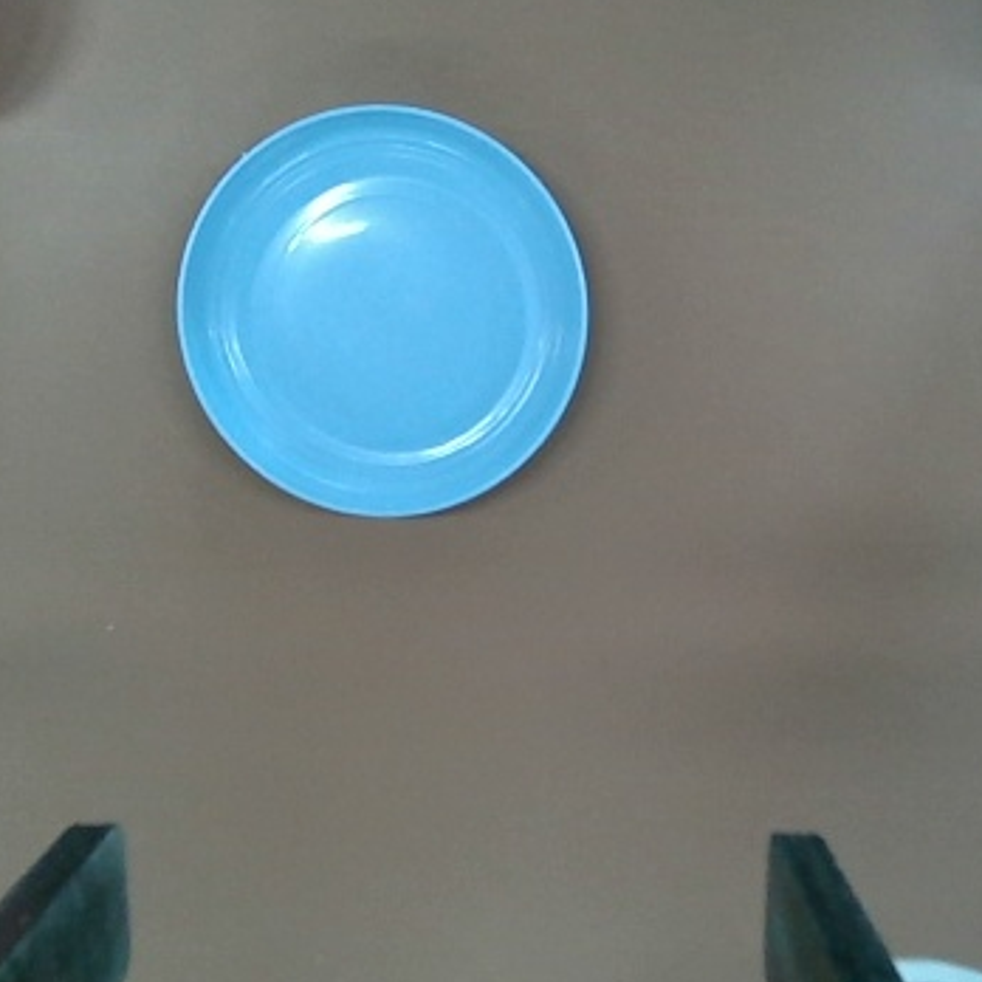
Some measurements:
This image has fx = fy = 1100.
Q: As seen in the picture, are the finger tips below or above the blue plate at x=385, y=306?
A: In the picture, the finger tips are below the blue plate at x=385, y=306.
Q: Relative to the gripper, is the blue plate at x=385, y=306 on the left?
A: Yes.
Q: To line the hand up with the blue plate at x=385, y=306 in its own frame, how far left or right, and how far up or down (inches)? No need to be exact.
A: It's 2 inches to the left and 4 inches up.
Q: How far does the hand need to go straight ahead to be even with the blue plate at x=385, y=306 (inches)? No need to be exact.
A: Roughly 16 inches ahead of the tips.
